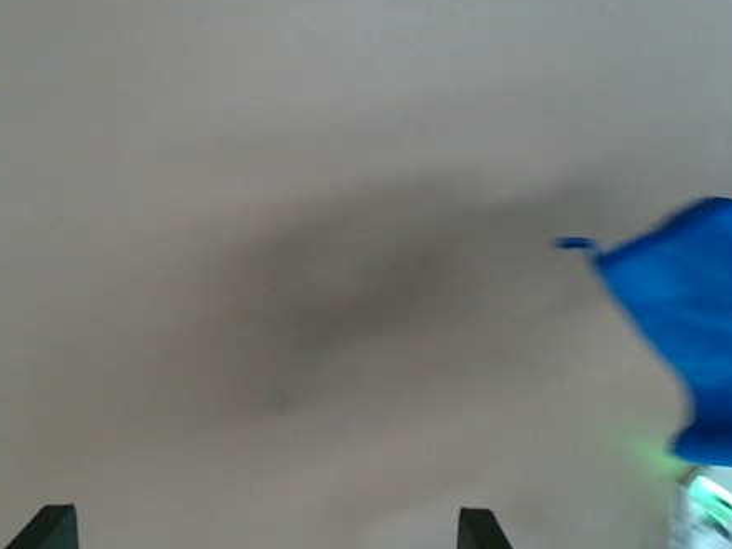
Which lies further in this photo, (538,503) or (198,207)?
(538,503)

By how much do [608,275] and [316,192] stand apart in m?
0.271

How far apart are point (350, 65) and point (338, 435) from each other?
369mm

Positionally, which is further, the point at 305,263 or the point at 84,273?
the point at 305,263

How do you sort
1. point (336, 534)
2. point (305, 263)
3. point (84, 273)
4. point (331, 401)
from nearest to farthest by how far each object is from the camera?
point (84, 273) → point (305, 263) → point (331, 401) → point (336, 534)

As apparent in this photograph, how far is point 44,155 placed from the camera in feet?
1.608

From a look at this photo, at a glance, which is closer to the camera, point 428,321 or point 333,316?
point 333,316

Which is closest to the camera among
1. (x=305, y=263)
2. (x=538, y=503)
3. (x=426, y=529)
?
(x=305, y=263)

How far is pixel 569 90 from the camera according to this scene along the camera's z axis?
0.709 m

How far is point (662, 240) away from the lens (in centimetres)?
43.1

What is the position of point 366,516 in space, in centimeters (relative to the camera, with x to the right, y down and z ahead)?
(0.0, 27.5, 72.2)

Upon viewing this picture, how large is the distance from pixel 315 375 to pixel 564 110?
15.13 inches

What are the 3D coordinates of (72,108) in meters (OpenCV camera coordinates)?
(-0.231, -0.130, 0.492)

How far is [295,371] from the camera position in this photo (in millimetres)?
637

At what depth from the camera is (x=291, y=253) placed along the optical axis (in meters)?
0.606

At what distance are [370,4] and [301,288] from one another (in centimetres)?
26.5

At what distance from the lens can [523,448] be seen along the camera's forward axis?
0.807m

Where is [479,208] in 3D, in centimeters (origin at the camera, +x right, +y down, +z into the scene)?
(11.8, -6.8, 69.2)

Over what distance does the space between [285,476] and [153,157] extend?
34.9 centimetres

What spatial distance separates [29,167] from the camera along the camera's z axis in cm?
48.7

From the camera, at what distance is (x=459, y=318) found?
2.342 ft

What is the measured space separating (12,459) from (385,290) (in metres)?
0.382

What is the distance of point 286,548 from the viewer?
26.89 inches
